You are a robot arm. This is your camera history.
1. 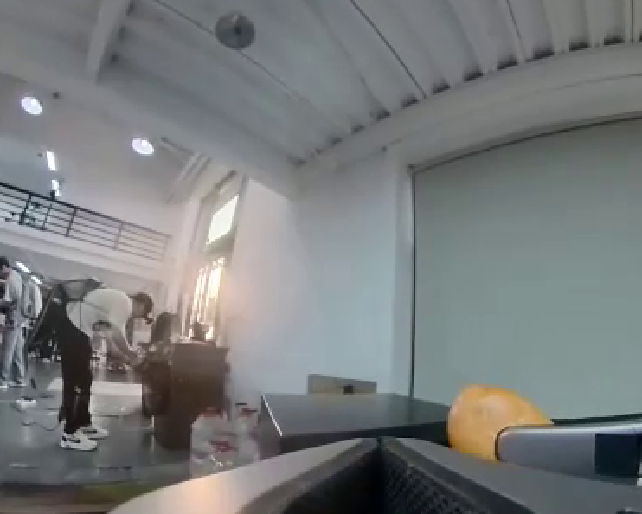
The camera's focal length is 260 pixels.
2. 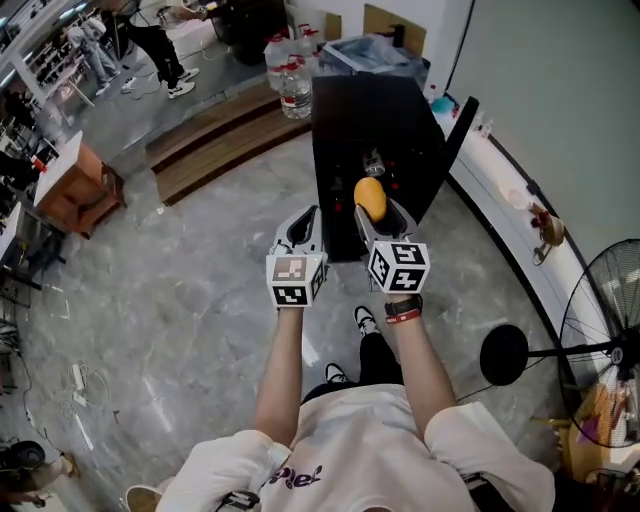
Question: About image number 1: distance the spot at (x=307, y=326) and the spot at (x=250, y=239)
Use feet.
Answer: As the crow flies, the spot at (x=307, y=326) to the spot at (x=250, y=239) is 5.7 ft.

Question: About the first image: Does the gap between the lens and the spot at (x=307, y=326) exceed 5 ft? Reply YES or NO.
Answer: YES

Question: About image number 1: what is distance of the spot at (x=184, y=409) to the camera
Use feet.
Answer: As far as I can tell, the spot at (x=184, y=409) is 6.4 ft from the camera.

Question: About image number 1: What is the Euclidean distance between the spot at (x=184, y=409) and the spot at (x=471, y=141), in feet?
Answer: The real-world distance between the spot at (x=184, y=409) and the spot at (x=471, y=141) is approximately 10.7 ft.

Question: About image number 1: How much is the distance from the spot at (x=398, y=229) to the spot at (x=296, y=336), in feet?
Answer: The Euclidean distance from the spot at (x=398, y=229) to the spot at (x=296, y=336) measures 4.0 ft.

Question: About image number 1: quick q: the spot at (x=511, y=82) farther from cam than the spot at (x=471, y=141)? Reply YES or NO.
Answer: NO

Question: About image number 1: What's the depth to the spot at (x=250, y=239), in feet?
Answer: The distance between the lens and the spot at (x=250, y=239) is 11.3 ft.

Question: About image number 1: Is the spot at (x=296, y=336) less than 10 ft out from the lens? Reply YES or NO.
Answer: YES

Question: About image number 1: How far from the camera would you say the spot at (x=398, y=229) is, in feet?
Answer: The distance between the lens and the spot at (x=398, y=229) is 6.1 ft.

